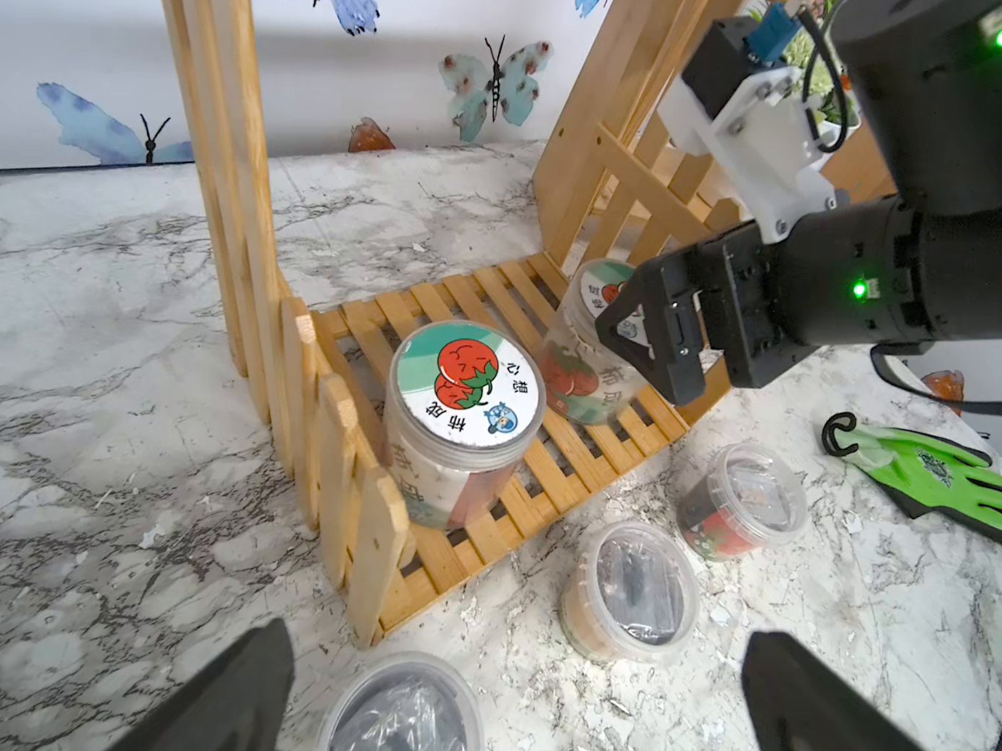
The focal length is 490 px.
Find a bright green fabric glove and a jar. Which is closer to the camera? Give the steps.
Bright green fabric glove: at (928, 471), depth ≈ 48.5 cm
Jar: at (462, 411), depth ≈ 24.0 cm
Compare the depths: 24.0 < 48.5
Closer to the camera: jar
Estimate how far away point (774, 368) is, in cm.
21.1
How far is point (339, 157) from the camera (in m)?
0.503
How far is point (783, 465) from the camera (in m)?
0.361
